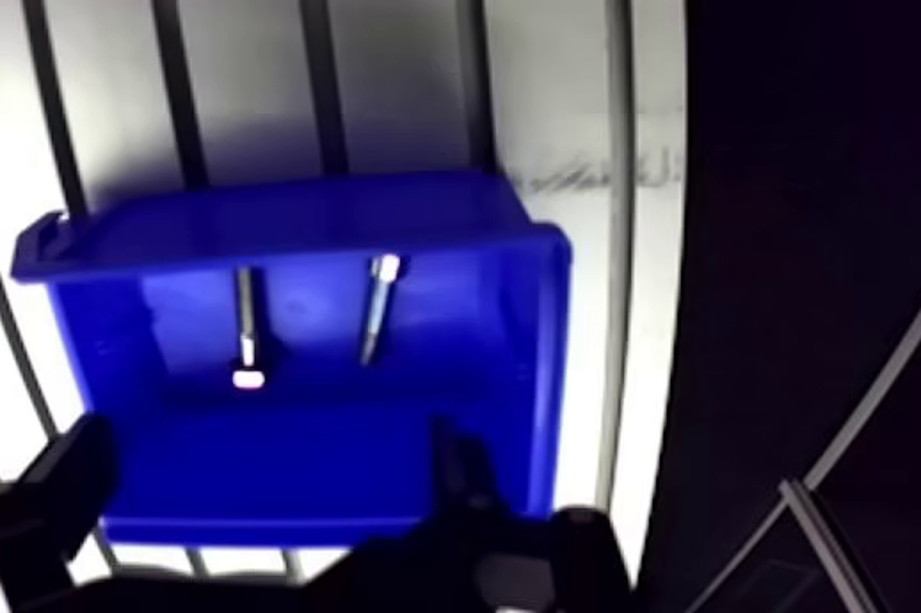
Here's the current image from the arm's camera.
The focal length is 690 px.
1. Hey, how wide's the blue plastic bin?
Roughly 117mm.
